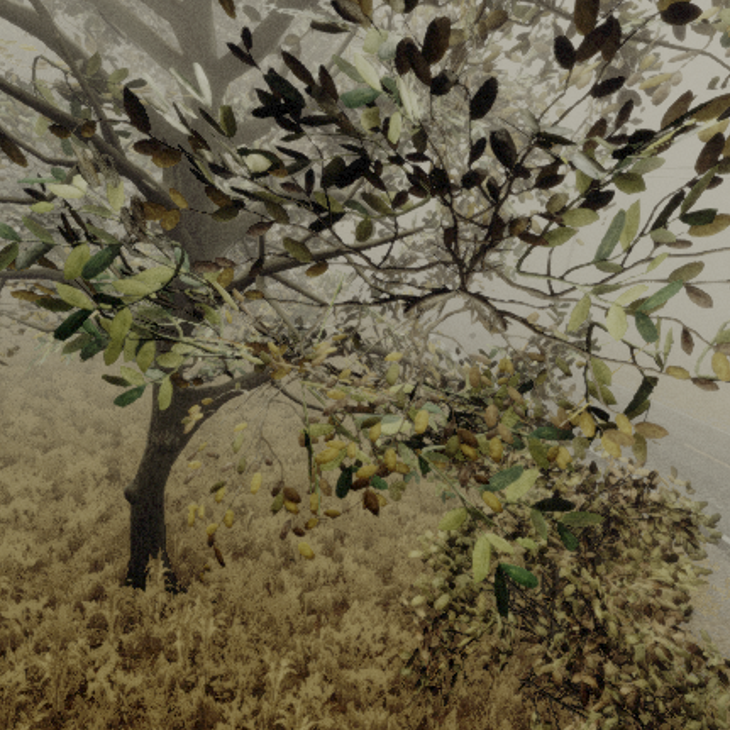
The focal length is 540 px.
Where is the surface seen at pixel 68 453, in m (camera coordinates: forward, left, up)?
(10.26, 5.59, -1.70)

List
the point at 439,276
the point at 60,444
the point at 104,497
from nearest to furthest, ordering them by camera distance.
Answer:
the point at 104,497, the point at 439,276, the point at 60,444

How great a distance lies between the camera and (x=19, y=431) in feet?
35.4

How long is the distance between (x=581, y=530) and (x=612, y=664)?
1.18 meters

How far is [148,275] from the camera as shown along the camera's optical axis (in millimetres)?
2480

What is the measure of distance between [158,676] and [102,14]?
7.39m

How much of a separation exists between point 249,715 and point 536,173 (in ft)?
25.2

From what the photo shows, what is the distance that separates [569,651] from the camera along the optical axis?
13.3 ft

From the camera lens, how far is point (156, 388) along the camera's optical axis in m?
6.46

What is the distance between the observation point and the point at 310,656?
20.3ft

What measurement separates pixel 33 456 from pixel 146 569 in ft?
16.1

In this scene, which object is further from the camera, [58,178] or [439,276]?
[439,276]

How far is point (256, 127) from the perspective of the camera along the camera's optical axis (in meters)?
6.53

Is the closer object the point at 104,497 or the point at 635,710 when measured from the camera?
the point at 635,710

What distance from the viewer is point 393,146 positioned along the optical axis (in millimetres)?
2257

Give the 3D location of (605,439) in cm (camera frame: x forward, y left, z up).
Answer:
(241, -109, -34)

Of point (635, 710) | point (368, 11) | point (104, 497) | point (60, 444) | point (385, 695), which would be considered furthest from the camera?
point (60, 444)

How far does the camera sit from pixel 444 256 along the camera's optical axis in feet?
31.2

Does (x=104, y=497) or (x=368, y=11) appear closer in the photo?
(x=368, y=11)

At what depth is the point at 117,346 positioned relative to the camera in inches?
114

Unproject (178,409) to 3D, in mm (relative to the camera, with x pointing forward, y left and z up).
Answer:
(6568, 2247, -558)
